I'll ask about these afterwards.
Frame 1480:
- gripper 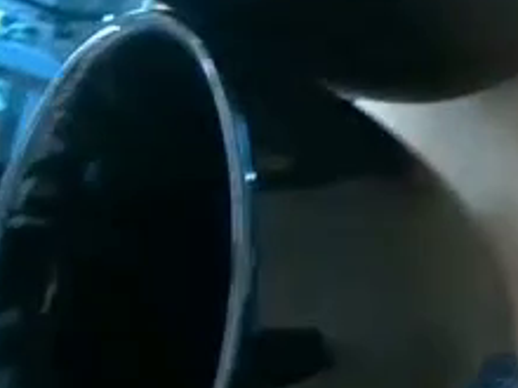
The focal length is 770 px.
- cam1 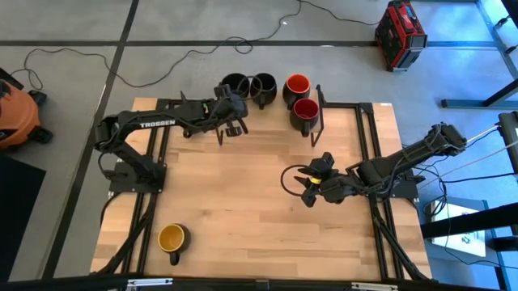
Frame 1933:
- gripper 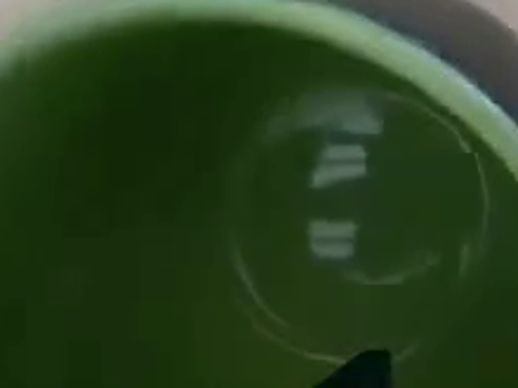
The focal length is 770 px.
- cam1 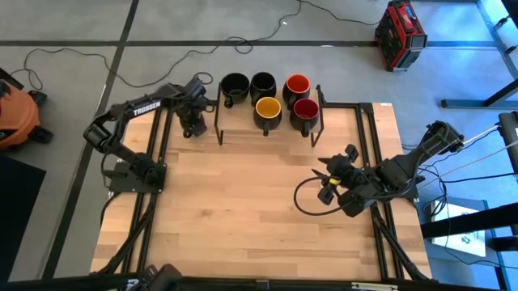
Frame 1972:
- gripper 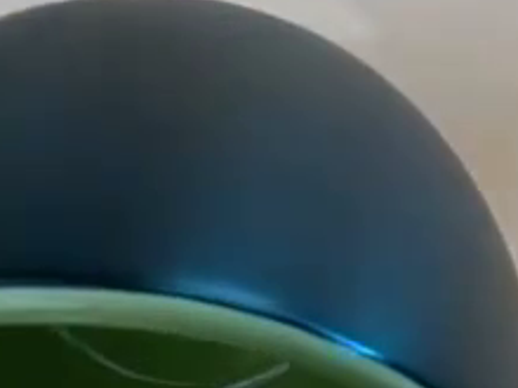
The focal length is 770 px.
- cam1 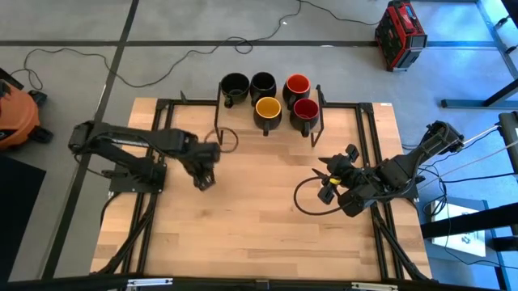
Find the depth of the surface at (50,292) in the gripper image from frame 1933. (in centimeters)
The surface at (50,292) in the gripper image from frame 1933 appears at a camera distance of 12.3 cm.
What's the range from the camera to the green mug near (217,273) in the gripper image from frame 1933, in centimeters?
The green mug near (217,273) in the gripper image from frame 1933 has a depth from the camera of 15.7 cm.
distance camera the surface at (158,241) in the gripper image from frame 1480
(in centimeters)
The photo places the surface at (158,241) in the gripper image from frame 1480 at a depth of 19.8 cm.
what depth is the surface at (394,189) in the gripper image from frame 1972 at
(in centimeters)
The surface at (394,189) in the gripper image from frame 1972 lies at roughly 8.3 cm from the camera.
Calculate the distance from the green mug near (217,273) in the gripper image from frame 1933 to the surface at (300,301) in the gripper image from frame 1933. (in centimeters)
The segment joining the green mug near (217,273) in the gripper image from frame 1933 and the surface at (300,301) in the gripper image from frame 1933 has a length of 1.9 cm.
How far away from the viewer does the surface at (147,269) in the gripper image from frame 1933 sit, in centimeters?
The surface at (147,269) in the gripper image from frame 1933 appears at a camera distance of 14.2 cm.
